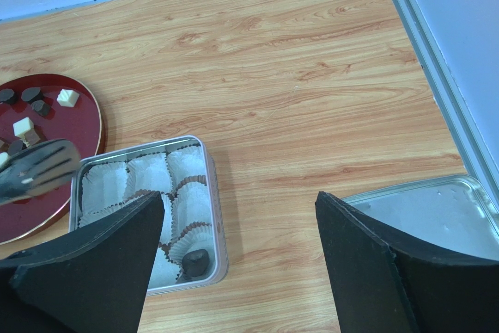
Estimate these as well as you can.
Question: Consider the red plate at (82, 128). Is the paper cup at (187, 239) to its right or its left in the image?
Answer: Right.

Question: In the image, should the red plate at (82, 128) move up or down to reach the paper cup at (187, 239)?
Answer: Down.

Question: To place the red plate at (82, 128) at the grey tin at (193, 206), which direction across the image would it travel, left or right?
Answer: Right.

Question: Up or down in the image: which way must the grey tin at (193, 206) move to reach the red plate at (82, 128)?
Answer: Up.

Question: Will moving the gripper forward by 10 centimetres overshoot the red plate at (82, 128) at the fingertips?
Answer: No.

